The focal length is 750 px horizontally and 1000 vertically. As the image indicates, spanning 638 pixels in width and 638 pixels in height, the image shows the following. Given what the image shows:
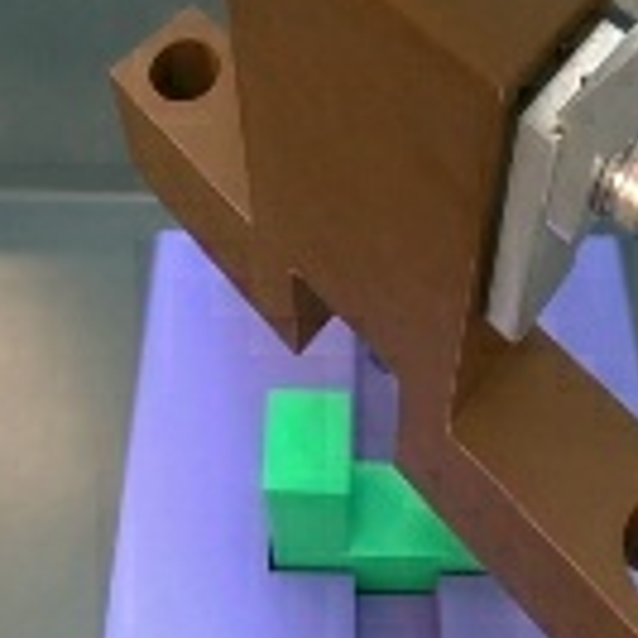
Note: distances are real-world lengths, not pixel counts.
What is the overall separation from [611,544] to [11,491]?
1.042 feet

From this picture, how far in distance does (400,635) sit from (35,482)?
19.3cm

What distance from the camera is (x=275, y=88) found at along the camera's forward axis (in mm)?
139

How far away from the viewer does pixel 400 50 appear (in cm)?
10.9

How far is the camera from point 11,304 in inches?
16.74

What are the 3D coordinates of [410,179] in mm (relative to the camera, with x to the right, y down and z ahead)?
(15, -17, 121)

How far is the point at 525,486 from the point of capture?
0.147m

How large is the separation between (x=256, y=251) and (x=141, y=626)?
162mm

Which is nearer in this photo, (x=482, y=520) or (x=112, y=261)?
(x=482, y=520)

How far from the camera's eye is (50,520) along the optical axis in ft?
1.219

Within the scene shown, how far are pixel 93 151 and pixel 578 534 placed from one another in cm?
36.8

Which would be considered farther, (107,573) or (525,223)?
(107,573)

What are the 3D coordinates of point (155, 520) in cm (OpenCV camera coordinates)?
(-6.7, 6.3, 31.3)

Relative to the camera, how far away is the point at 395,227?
0.430 ft

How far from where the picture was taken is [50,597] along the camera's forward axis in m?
0.356

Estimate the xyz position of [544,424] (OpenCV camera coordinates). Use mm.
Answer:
(47, 16, 153)

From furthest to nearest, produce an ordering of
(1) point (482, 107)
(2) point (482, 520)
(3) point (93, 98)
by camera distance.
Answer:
1. (3) point (93, 98)
2. (2) point (482, 520)
3. (1) point (482, 107)

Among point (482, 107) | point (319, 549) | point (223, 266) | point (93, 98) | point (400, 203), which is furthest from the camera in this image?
point (93, 98)

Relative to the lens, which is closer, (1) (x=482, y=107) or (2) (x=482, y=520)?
(1) (x=482, y=107)

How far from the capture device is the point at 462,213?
115 millimetres

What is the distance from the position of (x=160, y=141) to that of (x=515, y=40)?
0.387 feet

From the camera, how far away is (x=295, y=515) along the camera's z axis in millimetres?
273

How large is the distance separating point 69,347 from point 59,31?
0.420ft
